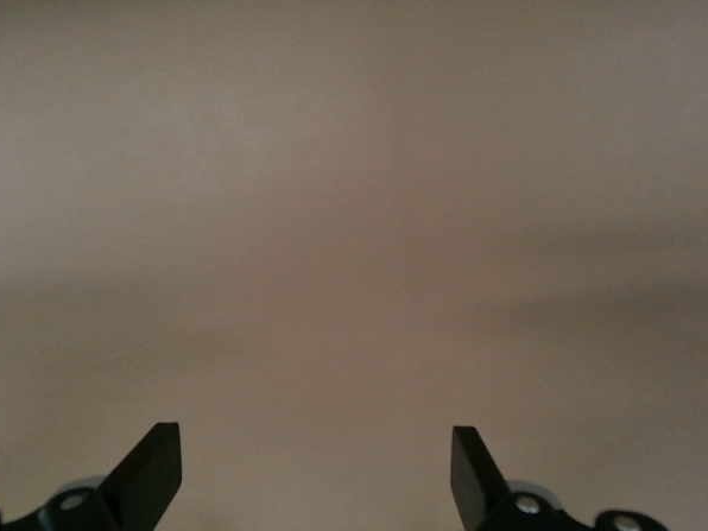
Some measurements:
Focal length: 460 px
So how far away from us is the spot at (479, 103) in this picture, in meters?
0.505 m or so.
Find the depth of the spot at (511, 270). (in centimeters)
Roughly 53.8 cm from the viewpoint.
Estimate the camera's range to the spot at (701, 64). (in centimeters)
Its depth is about 47.9 cm.
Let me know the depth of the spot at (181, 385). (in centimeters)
58.2 cm.
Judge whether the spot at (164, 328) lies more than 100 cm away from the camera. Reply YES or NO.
NO
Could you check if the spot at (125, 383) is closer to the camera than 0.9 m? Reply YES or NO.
YES
